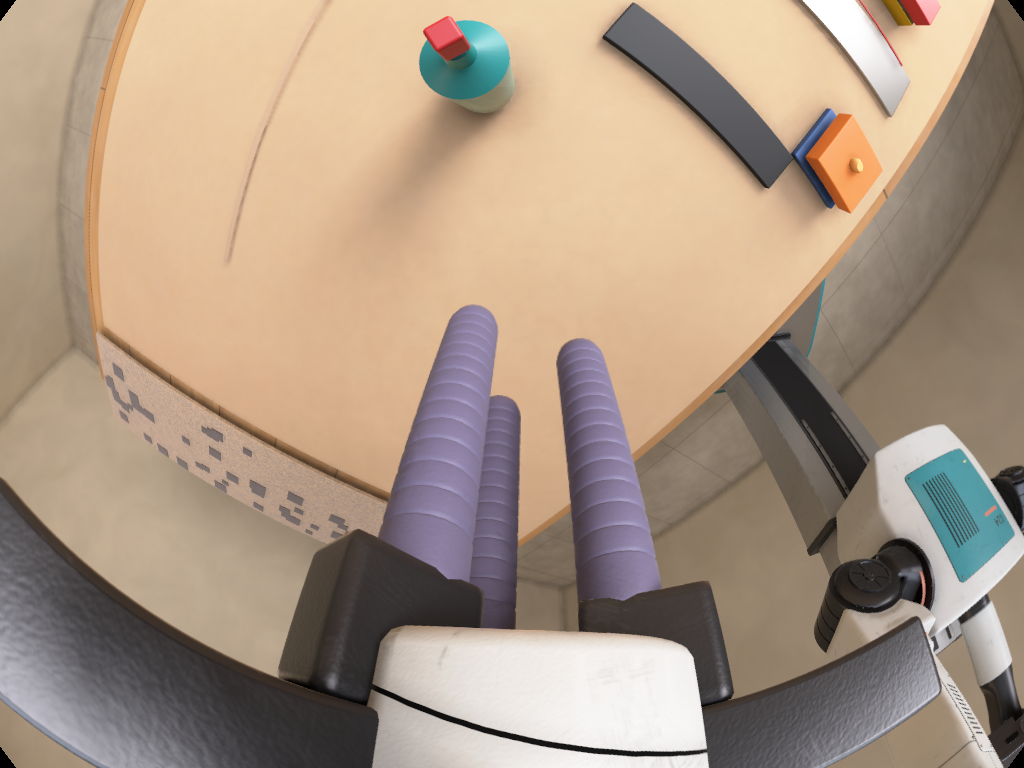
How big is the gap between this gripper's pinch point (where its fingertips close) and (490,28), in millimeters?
189

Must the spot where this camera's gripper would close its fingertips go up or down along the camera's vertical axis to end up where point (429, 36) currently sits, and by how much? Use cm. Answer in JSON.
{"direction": "up", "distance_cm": 13.5}

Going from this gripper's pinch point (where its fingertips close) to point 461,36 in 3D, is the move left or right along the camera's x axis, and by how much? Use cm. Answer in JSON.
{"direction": "left", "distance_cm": 2.3}

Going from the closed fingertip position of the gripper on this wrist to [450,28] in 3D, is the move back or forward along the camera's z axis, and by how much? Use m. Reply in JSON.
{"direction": "back", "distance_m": 0.035}

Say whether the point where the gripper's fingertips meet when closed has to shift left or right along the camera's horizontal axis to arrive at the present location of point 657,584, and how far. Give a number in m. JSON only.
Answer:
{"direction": "right", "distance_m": 0.025}

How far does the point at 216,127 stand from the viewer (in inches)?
10.04

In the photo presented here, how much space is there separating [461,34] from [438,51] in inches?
0.49

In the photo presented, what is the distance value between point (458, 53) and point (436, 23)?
0.024m

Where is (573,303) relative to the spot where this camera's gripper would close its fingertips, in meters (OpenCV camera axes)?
(0.063, -0.076, 0.250)

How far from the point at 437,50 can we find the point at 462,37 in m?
0.012

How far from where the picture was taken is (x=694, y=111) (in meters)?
0.256

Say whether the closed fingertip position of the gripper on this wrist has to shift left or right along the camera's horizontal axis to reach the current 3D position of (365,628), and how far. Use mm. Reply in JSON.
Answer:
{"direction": "left", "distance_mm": 20}

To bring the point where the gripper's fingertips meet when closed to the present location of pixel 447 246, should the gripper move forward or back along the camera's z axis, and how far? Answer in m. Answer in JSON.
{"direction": "forward", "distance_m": 0.215}

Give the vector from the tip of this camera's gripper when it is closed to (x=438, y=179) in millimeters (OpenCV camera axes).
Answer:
(-71, -182, 174)

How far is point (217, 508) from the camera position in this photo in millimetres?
1544

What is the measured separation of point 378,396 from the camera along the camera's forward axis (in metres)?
0.475

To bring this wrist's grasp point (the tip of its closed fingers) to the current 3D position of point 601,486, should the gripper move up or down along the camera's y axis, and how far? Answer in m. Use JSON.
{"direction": "down", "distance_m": 0.031}

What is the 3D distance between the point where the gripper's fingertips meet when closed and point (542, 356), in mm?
294

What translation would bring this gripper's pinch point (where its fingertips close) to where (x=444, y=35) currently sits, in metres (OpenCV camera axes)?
(-0.030, -0.135, -0.033)

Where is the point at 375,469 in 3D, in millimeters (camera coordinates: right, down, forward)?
(-218, 137, 567)
